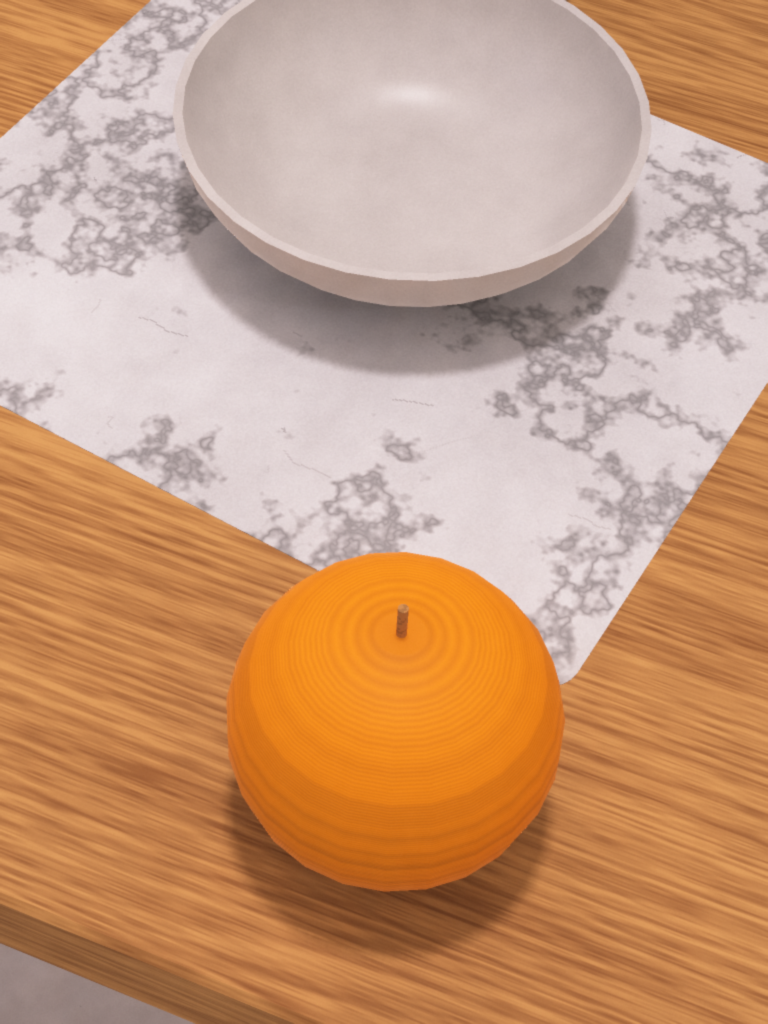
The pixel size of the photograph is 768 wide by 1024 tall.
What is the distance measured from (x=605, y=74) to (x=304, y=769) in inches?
11.43

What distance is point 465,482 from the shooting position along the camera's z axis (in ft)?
1.907

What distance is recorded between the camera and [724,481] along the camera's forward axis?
58.5cm

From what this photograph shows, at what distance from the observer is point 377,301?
0.590 m

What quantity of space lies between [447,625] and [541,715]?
0.102 feet

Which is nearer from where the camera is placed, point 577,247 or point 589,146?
point 577,247

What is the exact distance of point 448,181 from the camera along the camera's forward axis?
652 mm

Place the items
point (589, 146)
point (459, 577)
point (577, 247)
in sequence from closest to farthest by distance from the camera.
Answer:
point (459, 577)
point (577, 247)
point (589, 146)

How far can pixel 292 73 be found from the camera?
2.173 ft

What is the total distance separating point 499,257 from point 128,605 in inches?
6.74

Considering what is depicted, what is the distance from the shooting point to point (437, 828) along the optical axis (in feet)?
1.486

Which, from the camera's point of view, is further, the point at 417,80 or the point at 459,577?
the point at 417,80

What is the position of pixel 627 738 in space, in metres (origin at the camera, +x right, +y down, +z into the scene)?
(0.065, 0.060, 0.531)

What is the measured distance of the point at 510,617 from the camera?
47.2 cm

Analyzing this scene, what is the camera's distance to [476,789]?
1.486ft

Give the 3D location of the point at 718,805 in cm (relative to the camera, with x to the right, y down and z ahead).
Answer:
(8.7, 7.7, 51.9)

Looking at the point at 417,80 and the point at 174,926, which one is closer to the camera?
the point at 174,926

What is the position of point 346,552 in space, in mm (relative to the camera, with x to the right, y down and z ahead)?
(-11, 11, 564)

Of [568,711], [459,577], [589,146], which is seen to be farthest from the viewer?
[589,146]

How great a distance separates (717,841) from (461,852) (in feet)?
0.281

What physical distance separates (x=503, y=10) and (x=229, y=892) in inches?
12.56

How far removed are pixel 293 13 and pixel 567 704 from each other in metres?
0.261

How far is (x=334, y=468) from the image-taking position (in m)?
0.583
